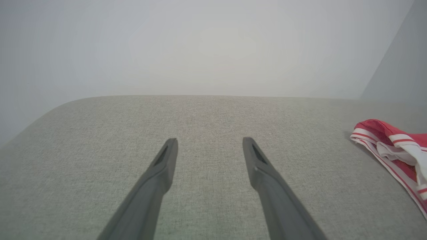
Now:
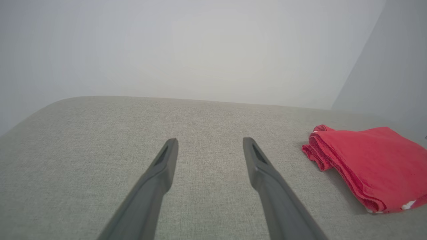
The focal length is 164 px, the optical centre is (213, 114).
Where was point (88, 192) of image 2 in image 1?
[91, 223]
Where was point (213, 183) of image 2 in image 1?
[245, 207]
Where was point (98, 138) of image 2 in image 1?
[103, 149]
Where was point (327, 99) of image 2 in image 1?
[356, 87]
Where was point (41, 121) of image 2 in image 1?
[42, 130]
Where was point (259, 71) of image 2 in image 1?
[279, 59]
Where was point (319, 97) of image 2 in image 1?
[347, 85]
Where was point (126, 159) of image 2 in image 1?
[135, 176]
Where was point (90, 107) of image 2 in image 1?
[95, 110]
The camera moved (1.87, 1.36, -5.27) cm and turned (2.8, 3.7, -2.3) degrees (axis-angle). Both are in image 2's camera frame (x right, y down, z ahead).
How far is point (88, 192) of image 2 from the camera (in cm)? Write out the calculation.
Match in image 1: (91, 223)
Lens distortion: too large to triangulate
Depth ~ 19.0 cm
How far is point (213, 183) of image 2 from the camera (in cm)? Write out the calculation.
Match in image 1: (245, 207)
Lens distortion: small
With the camera's turn undone = (245, 207) rotated by (-2.8, -3.7, 2.3) degrees = (231, 218)
Shift in y = 218 - 183 = 35 px
Pixels from centre = 218 - 114 = 104 px
Depth = (focal length * move down - pixels from centre * move ahead) / shift = (164 * 1.36 - 104 * (-5.27)) / 35 = (223.04 - (-548.08)) / 35 = 771.12 / 35 = 22.0 cm
